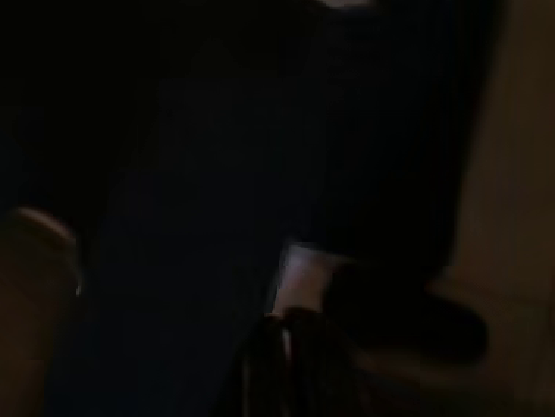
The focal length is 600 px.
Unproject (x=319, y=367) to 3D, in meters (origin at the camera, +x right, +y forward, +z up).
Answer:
(0.006, 0.085, -0.023)

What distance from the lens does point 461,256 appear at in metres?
0.585

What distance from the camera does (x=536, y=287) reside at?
600 mm

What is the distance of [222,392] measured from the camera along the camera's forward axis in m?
0.084

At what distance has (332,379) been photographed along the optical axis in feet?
0.271

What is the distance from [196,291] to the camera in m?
0.519

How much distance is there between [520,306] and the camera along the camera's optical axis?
597mm

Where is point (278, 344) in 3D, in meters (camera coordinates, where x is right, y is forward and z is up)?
(0.000, 0.090, -0.021)

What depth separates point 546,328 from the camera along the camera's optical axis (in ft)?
1.983

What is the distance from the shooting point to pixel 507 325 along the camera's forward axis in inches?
23.36

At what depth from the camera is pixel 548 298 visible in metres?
0.602
